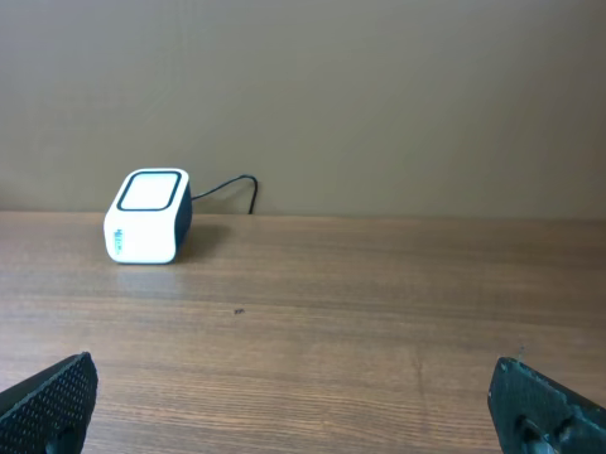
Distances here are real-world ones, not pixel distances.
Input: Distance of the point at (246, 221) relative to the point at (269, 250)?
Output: About 10 centimetres.
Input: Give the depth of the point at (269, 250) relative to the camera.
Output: About 54 centimetres from the camera.
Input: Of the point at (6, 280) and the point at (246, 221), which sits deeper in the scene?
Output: The point at (246, 221), by depth.
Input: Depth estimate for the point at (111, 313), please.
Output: About 42 centimetres from the camera.
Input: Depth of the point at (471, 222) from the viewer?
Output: 60 centimetres from the camera.
